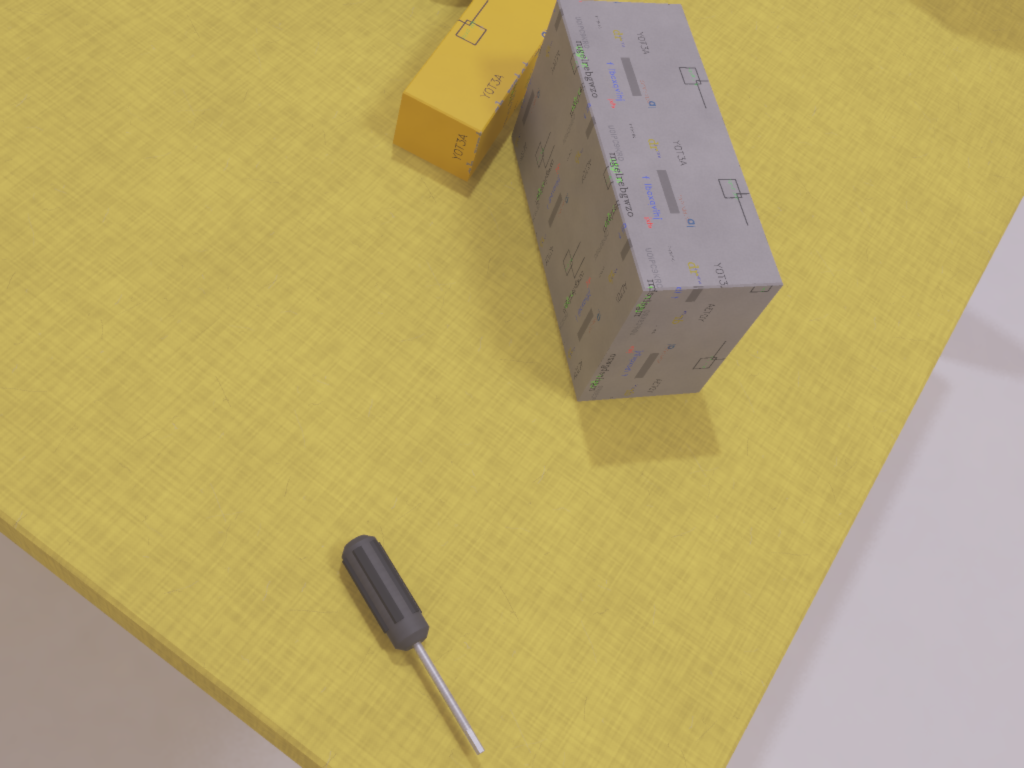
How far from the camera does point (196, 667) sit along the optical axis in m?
0.421

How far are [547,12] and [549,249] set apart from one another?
0.463 feet

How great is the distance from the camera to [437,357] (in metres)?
0.512

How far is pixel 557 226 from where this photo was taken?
52.7cm

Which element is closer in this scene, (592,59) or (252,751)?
(592,59)

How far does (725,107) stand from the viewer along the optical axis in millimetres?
639

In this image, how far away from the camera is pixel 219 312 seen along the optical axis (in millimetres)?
497

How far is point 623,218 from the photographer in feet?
1.481

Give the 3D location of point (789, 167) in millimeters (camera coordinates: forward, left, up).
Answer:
(627, -160, 125)

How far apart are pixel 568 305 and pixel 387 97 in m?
0.162

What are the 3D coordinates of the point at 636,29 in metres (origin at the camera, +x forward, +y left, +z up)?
(0.509, -0.058, 0.166)

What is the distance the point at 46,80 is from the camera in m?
0.538

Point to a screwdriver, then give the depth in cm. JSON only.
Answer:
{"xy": [397, 612], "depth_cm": 43.0}

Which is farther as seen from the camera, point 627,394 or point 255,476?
point 627,394

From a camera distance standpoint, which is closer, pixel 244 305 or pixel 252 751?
pixel 244 305

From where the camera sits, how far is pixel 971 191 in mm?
653

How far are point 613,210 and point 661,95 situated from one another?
0.230 ft

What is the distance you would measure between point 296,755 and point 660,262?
244 millimetres
